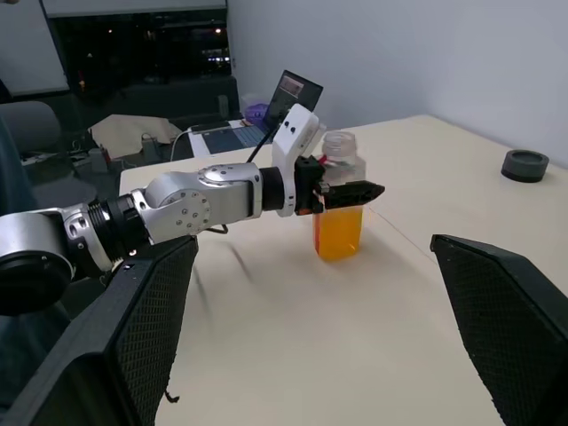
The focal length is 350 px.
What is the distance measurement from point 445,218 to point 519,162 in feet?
0.61

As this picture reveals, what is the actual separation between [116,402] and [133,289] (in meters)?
0.02

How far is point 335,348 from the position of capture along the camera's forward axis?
33.0cm

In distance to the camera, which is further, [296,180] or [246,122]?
[246,122]

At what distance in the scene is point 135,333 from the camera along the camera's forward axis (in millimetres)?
64

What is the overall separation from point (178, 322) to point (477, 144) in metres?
0.77

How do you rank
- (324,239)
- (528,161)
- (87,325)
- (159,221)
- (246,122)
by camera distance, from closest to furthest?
1. (87,325)
2. (159,221)
3. (324,239)
4. (528,161)
5. (246,122)

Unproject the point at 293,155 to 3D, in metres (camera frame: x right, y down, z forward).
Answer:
(0.013, -0.058, 0.347)

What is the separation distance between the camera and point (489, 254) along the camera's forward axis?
78 millimetres

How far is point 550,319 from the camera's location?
61 mm

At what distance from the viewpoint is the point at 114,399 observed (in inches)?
2.38

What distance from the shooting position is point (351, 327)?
0.35 metres

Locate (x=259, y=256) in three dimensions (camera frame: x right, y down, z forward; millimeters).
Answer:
(-26, 54, 447)

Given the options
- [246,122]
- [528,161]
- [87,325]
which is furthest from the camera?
[246,122]

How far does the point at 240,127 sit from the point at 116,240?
974 mm

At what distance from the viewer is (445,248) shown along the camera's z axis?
0.10 metres

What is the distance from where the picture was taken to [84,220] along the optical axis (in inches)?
11.62

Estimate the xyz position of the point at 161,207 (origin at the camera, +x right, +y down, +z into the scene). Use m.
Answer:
(-0.104, -0.006, 0.307)

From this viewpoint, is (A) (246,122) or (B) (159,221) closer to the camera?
(B) (159,221)

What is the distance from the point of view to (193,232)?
334mm

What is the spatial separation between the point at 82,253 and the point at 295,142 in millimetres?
214

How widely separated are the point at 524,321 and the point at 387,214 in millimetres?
464

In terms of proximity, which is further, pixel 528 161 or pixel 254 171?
pixel 528 161
